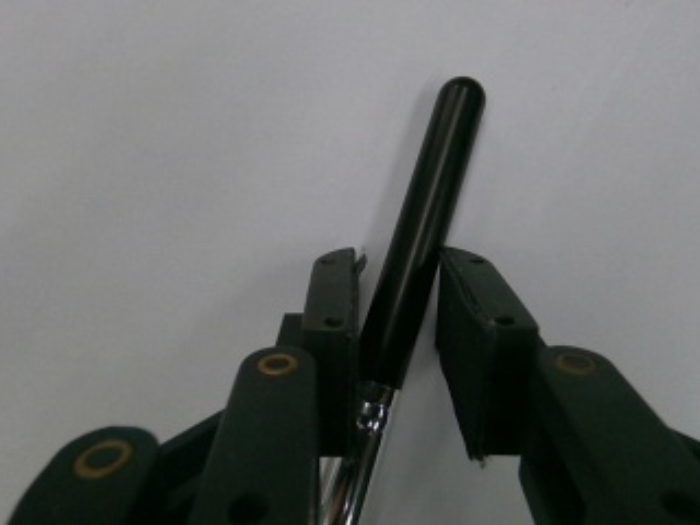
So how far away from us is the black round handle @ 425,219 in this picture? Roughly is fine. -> 0.09 meters.
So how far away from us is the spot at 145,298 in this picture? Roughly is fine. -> 0.11 meters.
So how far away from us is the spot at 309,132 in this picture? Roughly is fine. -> 0.12 meters.
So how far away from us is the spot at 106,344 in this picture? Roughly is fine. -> 0.11 meters.
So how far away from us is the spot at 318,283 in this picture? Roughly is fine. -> 0.08 meters.
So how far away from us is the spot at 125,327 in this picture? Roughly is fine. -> 0.11 meters.
